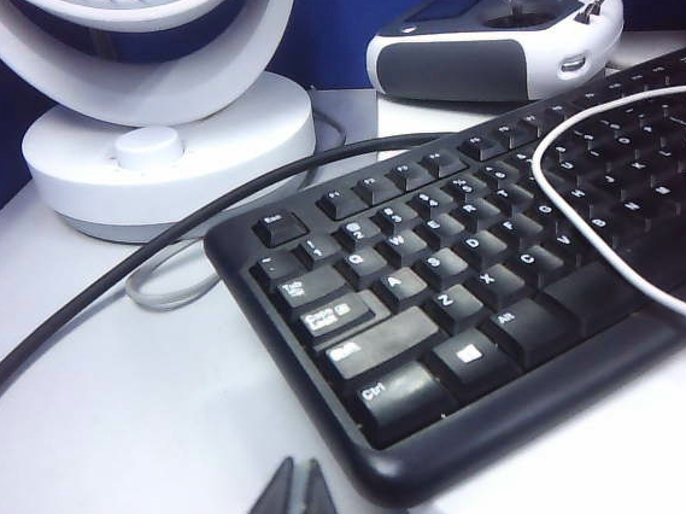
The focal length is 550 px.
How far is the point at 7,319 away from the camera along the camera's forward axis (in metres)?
0.310

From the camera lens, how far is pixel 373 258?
0.206 metres

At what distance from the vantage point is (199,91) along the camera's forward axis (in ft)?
1.195

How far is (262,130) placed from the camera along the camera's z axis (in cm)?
36.3

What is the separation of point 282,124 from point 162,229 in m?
0.105

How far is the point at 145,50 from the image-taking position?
0.400 meters

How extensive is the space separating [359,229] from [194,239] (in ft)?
0.519

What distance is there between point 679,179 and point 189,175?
0.255 meters

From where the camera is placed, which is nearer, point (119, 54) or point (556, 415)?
point (556, 415)

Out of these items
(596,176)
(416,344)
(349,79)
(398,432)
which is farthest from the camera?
(349,79)

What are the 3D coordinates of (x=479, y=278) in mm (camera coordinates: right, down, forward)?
(48, 7, 192)

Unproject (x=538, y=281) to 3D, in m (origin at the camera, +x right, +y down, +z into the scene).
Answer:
(0.067, 0.009, 0.188)

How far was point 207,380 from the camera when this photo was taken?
0.255 meters

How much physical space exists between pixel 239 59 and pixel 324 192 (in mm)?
174

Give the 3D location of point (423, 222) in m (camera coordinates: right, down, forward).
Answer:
(0.033, -0.014, 0.221)

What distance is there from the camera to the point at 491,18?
0.347 m

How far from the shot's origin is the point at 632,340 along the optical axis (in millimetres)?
173

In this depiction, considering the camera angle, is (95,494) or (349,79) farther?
(349,79)

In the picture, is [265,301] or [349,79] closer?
[265,301]

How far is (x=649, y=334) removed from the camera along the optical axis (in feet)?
0.574

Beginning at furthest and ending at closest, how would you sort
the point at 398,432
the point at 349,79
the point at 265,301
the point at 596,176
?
the point at 349,79 → the point at 596,176 → the point at 265,301 → the point at 398,432

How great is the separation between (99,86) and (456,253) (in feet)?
0.894

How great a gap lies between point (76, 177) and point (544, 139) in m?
0.267
